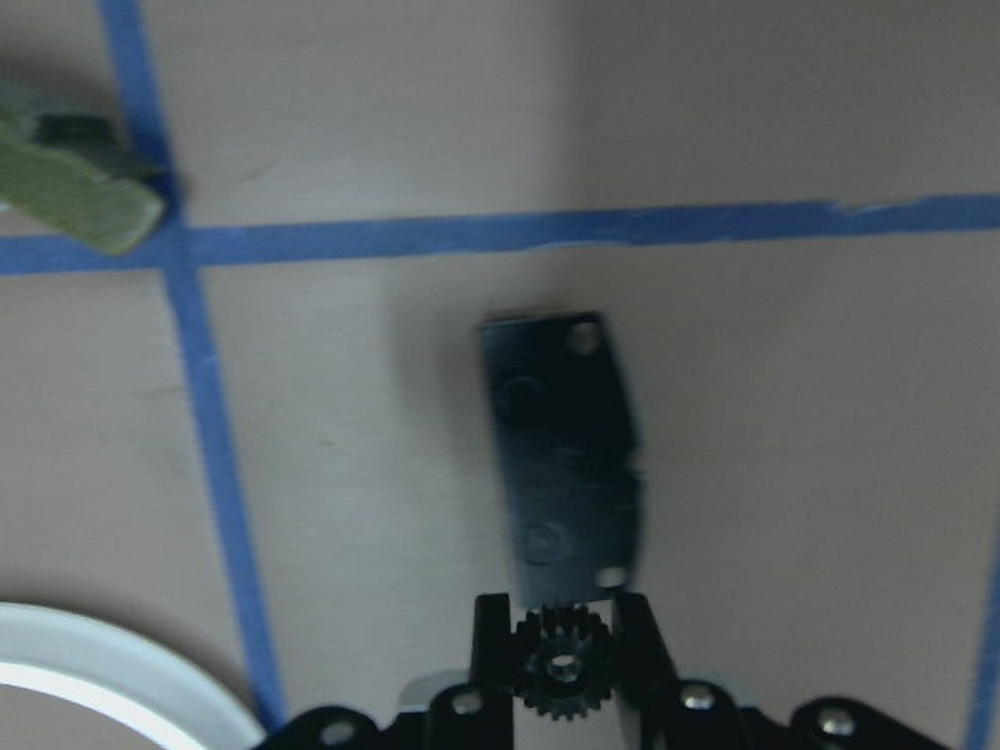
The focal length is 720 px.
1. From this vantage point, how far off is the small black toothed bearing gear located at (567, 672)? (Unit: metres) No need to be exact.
Approx. 0.14 metres.
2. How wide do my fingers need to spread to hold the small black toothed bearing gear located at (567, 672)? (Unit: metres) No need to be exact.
Approx. 0.02 metres.
